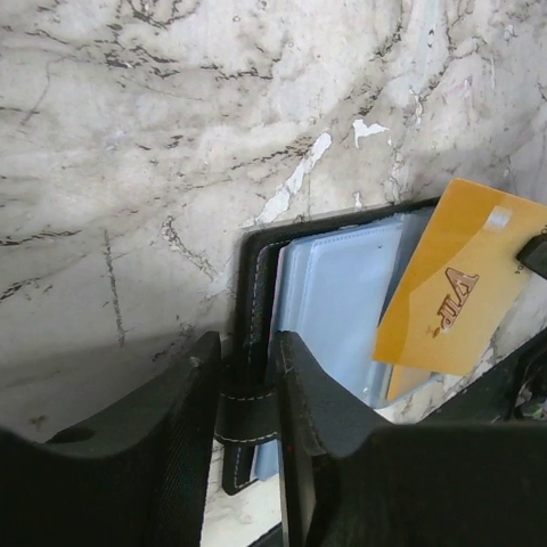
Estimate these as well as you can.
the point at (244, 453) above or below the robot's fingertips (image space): Below.
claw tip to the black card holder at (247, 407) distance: 25 mm.
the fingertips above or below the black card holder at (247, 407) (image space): Above.
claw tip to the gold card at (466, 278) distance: 104 mm.
